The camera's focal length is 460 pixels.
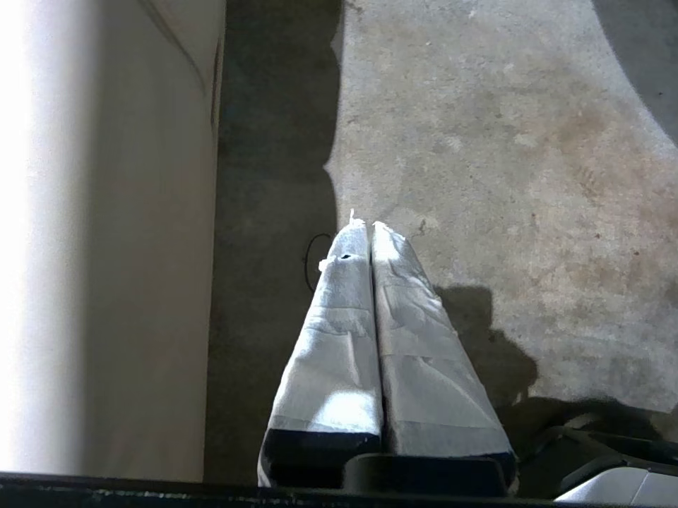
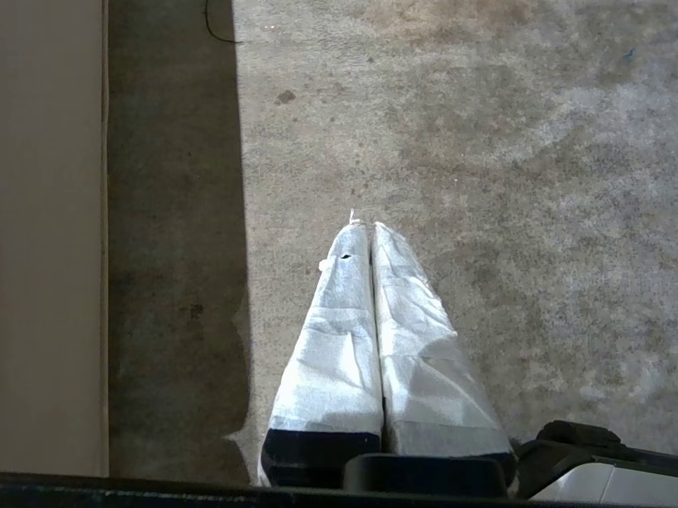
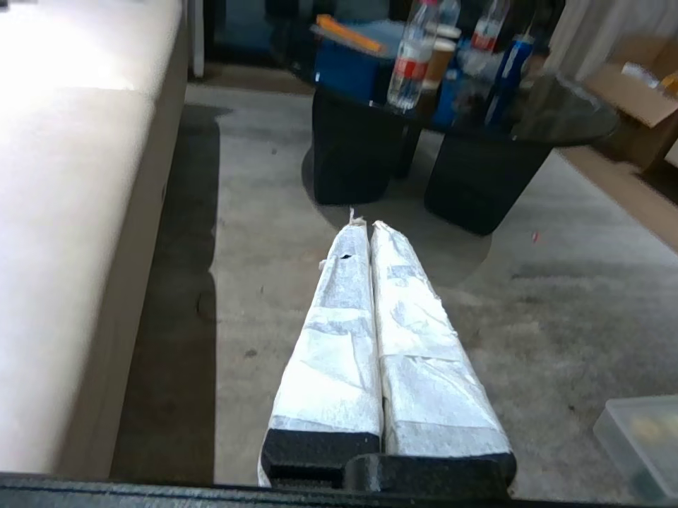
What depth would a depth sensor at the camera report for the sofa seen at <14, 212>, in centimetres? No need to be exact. 48 centimetres
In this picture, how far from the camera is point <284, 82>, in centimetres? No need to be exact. 228 centimetres
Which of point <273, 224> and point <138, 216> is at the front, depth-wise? point <138, 216>
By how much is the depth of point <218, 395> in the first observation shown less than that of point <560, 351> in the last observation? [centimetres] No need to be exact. 54 centimetres
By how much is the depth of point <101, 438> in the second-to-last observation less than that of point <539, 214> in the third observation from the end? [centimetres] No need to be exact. 17 centimetres
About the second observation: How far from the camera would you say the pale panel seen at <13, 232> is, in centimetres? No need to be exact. 29 centimetres
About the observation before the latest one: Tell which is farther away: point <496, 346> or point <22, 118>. point <496, 346>
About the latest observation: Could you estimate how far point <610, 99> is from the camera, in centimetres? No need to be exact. 229 centimetres
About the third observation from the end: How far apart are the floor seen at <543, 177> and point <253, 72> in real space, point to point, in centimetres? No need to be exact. 40 centimetres
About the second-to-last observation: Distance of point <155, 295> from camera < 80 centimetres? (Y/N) Y
